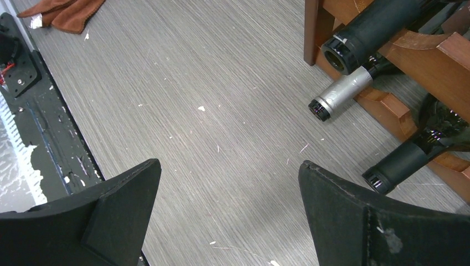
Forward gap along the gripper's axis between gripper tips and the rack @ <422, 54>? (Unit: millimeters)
About 61 mm.

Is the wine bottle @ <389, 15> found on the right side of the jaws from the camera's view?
yes

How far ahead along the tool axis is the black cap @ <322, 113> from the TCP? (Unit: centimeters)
The black cap @ <322, 113> is 11 cm ahead.

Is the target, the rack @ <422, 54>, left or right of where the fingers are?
For the rack @ <422, 54>, it's right.

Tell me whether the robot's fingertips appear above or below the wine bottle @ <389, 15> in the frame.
In the frame, the robot's fingertips are below the wine bottle @ <389, 15>.

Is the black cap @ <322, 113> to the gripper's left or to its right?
It's right for the black cap @ <322, 113>.

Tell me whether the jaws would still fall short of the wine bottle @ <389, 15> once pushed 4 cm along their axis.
yes

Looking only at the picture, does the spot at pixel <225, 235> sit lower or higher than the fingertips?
In the picture, the spot at pixel <225, 235> appears lower than the fingertips.

